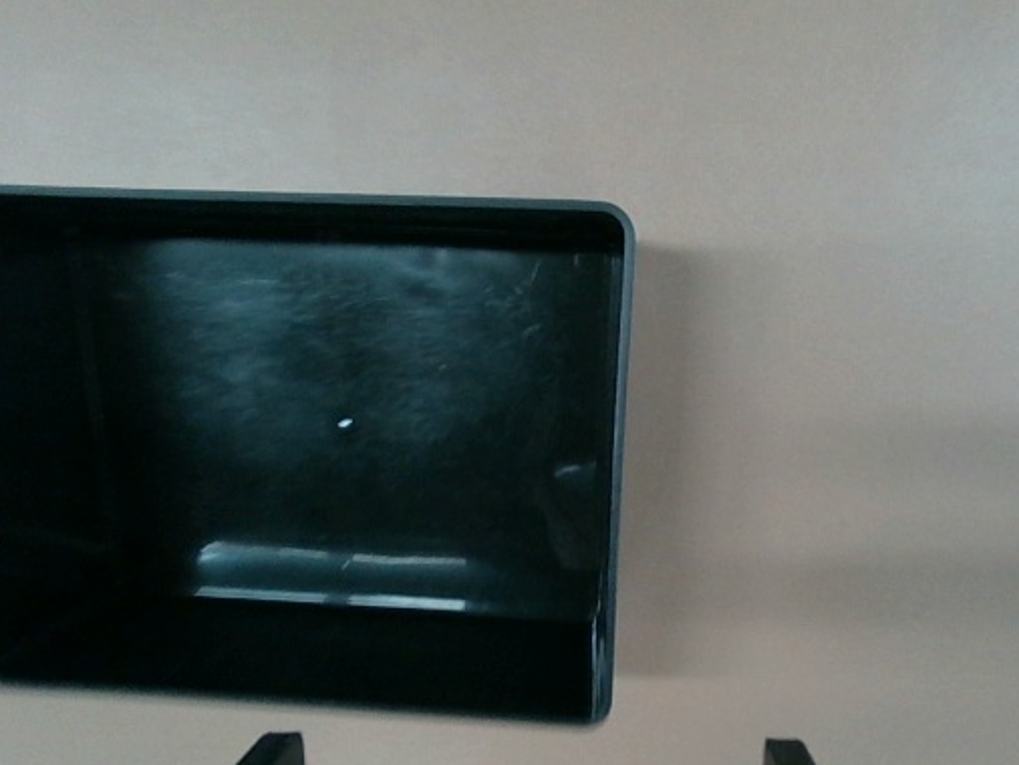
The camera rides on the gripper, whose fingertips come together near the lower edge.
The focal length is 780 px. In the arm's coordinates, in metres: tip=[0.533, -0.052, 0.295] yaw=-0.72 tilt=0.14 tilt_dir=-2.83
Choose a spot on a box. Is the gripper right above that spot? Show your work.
Box: at (347, 451)
Where the gripper would land: (604, 468)
Offset right in the picture ≈ -0.146 m
Offset up in the picture ≈ 0.007 m
Picture right, in the arm's axes = (cos(yaw), sin(yaw)) = (cos(-0.72), sin(-0.72)) = (0.752, -0.659)
Picture up, in the arm's axes = (-sin(yaw), cos(yaw)) = (0.659, 0.752)
Move = offset right × picture right + offset up × picture up = -0.146 × (0.752, -0.659) + 0.007 × (0.659, 0.752) = (-0.105, 0.101) m
New position = tip + move = (0.533, -0.052) + (-0.105, 0.101) = (0.428, 0.049) m
Distance to move = √((-0.105)² + 0.101²) = 0.146 m
Lined up (within 0.02 m)? 0.146 ≥ 0.02, so no
